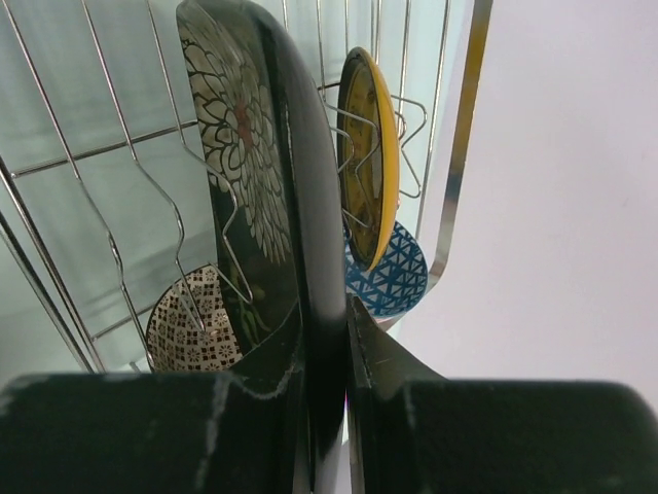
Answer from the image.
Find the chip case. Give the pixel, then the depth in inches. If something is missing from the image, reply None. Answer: None
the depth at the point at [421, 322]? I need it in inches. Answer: 23.4 inches
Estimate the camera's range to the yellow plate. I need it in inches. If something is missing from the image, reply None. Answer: 10.7 inches
